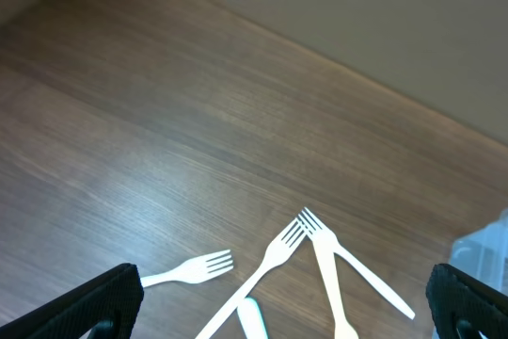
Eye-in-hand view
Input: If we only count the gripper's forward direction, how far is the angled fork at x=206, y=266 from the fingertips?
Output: In the pointing direction, the distance still to close between the jaws and the angled fork at x=206, y=266 is 18.8 centimeters.
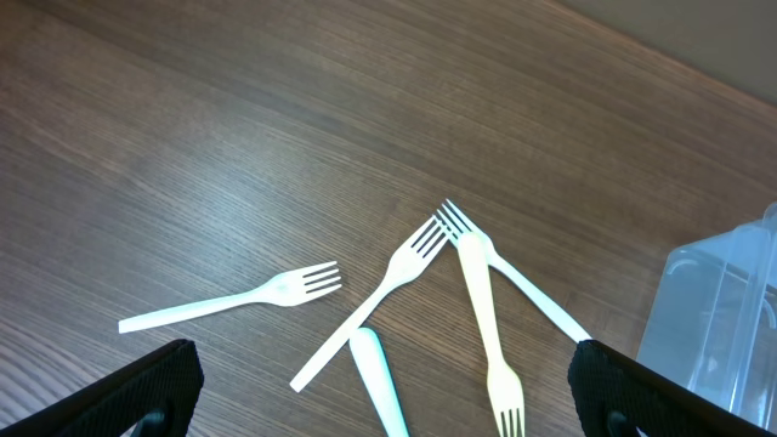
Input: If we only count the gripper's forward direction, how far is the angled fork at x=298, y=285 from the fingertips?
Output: In the pointing direction, the distance still to close between the jaws and the angled fork at x=298, y=285 is 18.4 centimeters.
